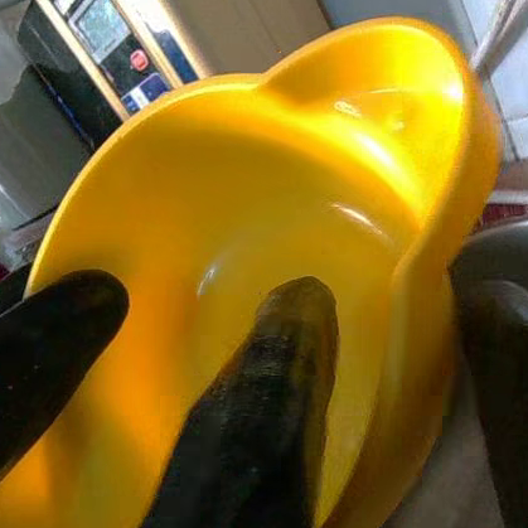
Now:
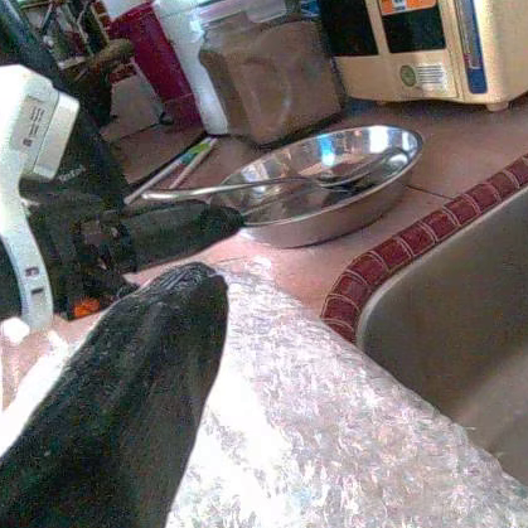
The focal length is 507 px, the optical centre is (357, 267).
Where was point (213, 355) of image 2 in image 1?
on the gripper
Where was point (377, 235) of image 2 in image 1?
hidden
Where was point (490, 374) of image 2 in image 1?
out of view
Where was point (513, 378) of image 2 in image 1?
[419, 526]
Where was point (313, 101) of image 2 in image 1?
hidden
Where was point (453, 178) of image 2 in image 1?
hidden
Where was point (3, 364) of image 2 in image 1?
out of view
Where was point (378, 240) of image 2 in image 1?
hidden
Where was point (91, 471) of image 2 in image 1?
on the gripper
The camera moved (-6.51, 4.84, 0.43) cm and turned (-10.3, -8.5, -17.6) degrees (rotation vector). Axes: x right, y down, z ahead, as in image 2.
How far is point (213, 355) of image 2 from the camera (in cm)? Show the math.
Same point in image 1: it moves with the camera, so can't triangulate
Depth ~ 9.3 cm
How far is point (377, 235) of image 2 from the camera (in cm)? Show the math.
Same point in image 1: hidden, so can't triangulate
Depth ~ 31.8 cm
